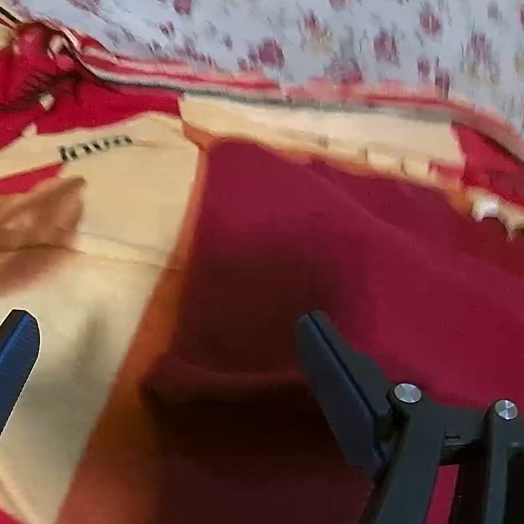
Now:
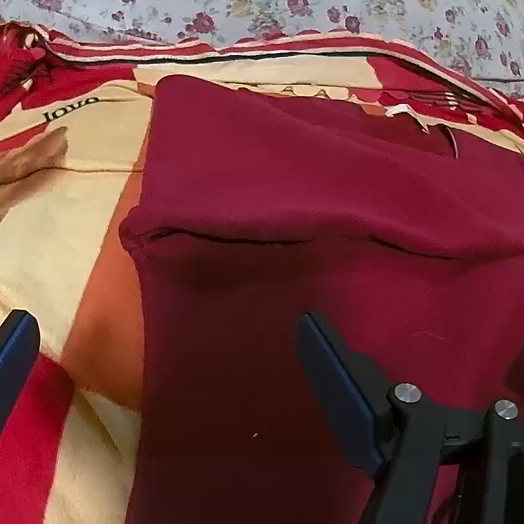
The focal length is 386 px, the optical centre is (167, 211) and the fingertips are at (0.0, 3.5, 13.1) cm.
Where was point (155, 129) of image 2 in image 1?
[200, 199]
